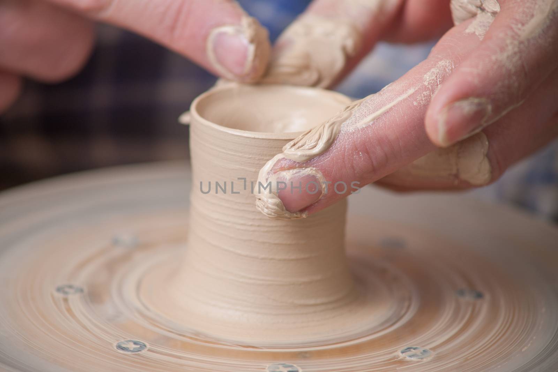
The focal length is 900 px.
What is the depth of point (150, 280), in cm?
31.1
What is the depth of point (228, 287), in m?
0.283
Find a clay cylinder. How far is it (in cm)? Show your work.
Position in the image: (246, 241)
Opposite edges: (246, 87), (268, 339)
Size in the image = sqrt((268 - 246)**2 + (339 - 87)**2) = 253 px
Physical size ~ 7.9 cm
Distance = focal length * physical size / size in the image = 900 * 7.9 / 253 = 28.1 cm
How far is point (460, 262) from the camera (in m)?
0.332
